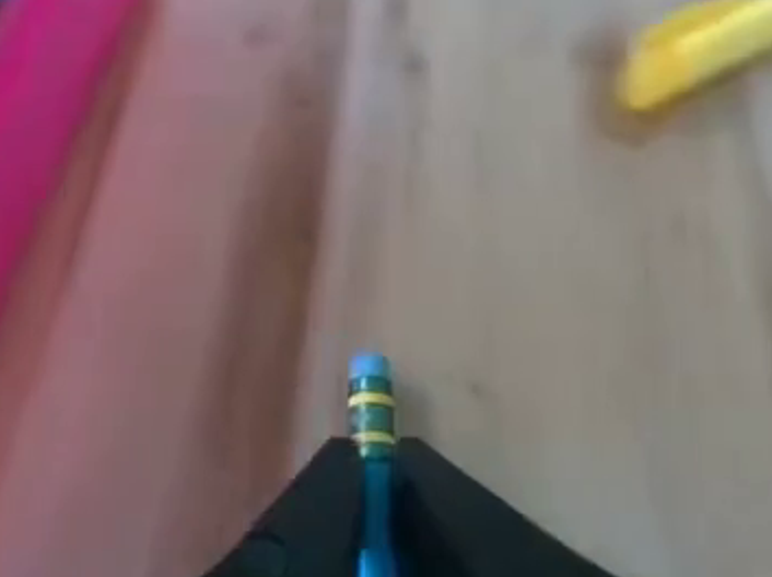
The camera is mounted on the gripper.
Hand cam up/down from the gripper's centerline for the yellow highlighter = up
the yellow highlighter lateral offset from the jaws = 9 cm right
